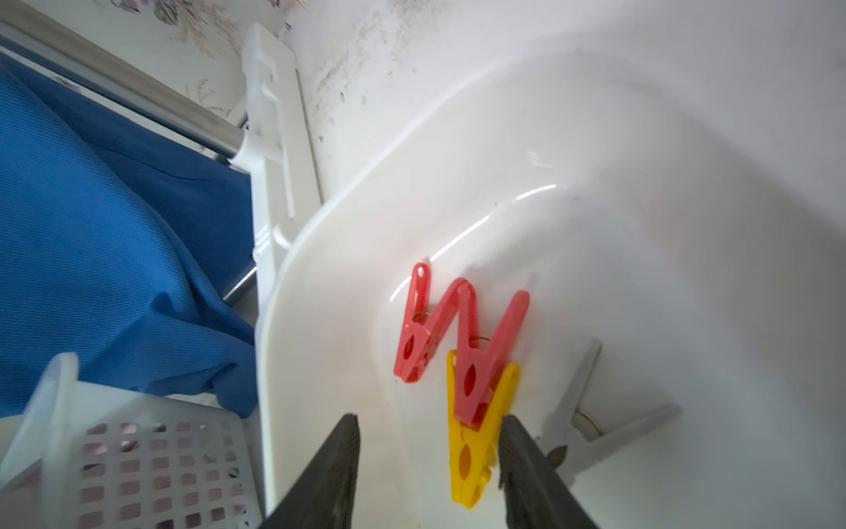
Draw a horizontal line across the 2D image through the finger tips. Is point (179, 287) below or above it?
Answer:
In the 2D image, point (179, 287) is above the finger tips.
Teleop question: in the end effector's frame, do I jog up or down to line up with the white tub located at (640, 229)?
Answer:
You'd move up.
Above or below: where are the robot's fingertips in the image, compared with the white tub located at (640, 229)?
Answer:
The robot's fingertips appear below the white tub located at (640, 229) in the image.
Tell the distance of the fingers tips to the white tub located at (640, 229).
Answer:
Something like 9.9 cm.
